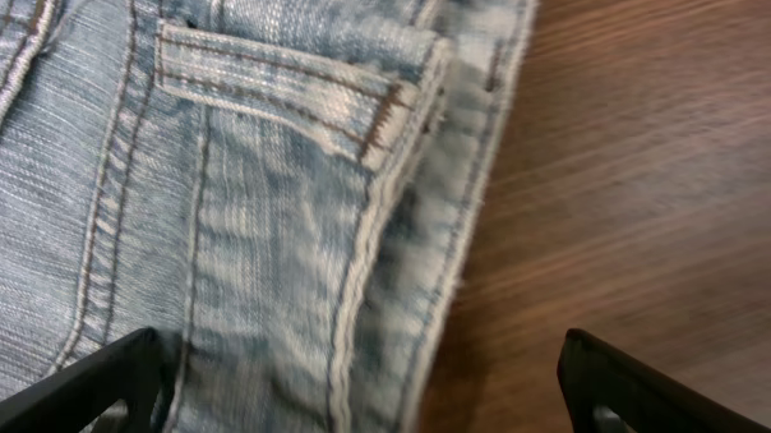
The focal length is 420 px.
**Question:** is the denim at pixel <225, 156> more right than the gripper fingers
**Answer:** no

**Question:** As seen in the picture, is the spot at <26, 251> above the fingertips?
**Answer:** yes

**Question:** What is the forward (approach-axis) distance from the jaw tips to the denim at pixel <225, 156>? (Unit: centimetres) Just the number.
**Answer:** 3.1

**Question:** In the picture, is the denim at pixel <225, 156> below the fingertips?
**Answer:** no

